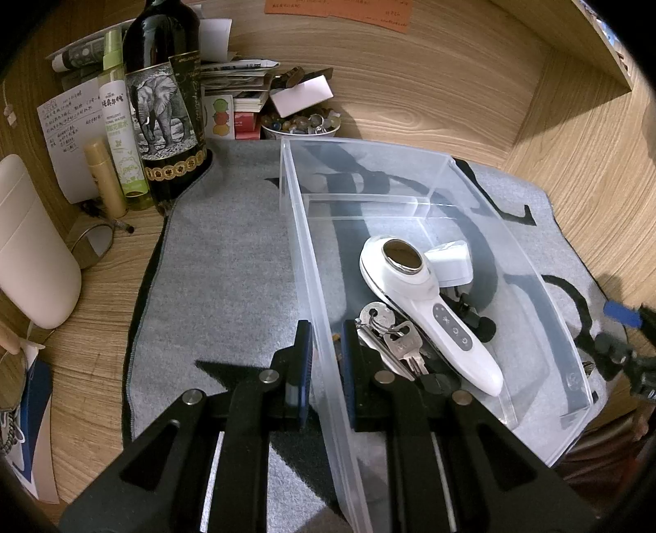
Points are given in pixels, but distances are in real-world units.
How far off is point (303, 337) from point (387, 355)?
0.07m

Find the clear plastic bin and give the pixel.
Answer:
(443, 172)

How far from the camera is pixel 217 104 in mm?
212

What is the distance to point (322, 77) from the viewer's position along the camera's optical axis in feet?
0.80

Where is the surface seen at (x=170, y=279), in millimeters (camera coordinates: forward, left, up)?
(173, 125, -11)

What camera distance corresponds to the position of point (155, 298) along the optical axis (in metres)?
0.16

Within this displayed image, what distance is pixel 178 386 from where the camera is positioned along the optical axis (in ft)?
0.41

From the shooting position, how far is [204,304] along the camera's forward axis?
164 mm

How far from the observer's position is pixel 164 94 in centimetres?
12.9

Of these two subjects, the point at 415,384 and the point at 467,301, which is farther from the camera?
the point at 467,301

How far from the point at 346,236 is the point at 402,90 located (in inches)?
11.60

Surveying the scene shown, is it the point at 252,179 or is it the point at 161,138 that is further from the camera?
the point at 252,179

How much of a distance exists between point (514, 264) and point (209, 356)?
22.0 centimetres

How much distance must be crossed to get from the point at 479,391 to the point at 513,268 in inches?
3.70

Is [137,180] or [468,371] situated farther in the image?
[137,180]

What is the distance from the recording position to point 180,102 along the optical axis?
0.14 m

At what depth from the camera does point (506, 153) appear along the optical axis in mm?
421

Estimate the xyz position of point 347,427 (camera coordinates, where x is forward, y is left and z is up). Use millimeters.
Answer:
(67, -6, -51)
